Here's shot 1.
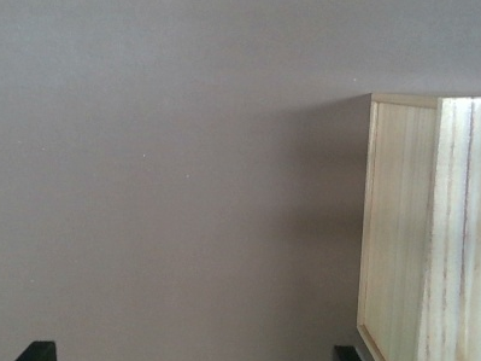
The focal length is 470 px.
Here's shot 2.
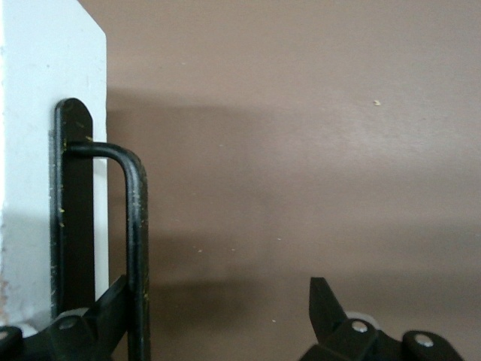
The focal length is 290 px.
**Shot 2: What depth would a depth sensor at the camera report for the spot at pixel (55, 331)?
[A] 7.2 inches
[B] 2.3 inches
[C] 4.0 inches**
[C] 4.0 inches

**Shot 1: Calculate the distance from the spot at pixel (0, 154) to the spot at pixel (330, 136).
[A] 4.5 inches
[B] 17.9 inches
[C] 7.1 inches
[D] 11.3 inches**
[B] 17.9 inches

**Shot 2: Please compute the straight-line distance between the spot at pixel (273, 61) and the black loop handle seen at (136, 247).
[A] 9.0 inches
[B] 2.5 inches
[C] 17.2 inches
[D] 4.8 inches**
[A] 9.0 inches

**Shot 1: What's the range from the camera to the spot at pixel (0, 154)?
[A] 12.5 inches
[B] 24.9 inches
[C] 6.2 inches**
[B] 24.9 inches

